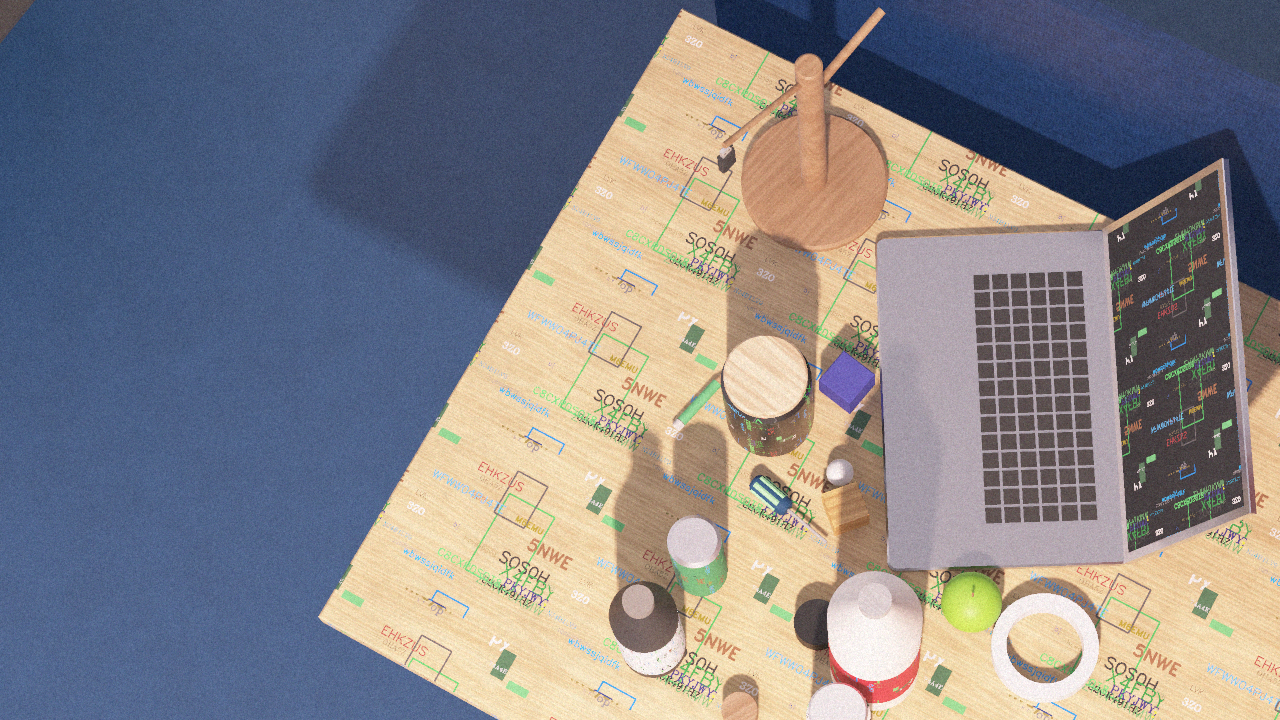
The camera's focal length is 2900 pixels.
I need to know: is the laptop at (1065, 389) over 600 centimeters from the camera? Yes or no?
No.
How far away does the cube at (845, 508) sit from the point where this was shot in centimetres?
290 centimeters.
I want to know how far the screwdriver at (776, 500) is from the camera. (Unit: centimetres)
292 centimeters.
